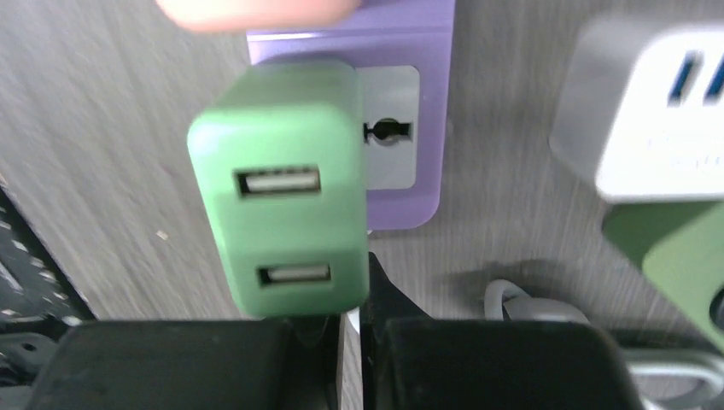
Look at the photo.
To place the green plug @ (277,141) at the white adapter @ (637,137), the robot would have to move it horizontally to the right in the image.
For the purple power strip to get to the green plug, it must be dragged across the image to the left.
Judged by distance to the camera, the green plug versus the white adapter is closer.
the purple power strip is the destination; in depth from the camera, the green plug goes farther
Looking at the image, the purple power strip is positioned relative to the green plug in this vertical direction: up.
